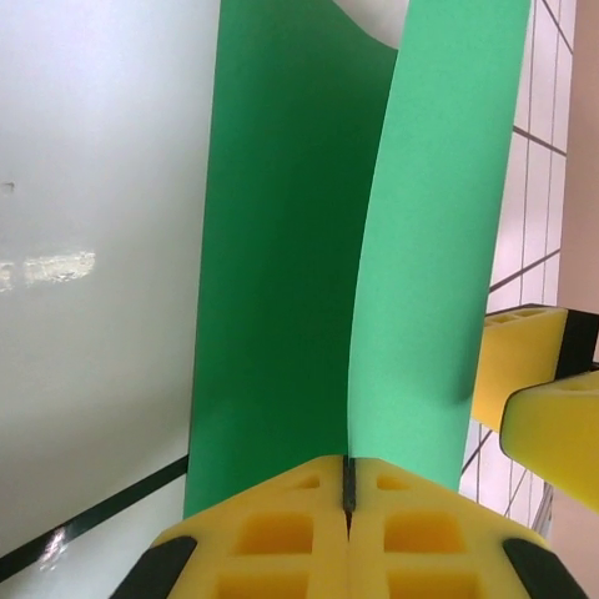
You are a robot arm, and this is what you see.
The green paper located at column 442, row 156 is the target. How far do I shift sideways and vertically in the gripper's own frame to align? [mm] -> 17 millimetres right, then 55 millimetres up.
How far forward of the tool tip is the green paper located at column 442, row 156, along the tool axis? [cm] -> About 2.8 centimetres.
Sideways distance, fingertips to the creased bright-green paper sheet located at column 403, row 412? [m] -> 0.011 metres right.
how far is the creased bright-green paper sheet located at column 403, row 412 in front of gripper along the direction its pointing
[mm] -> About 12 millimetres.
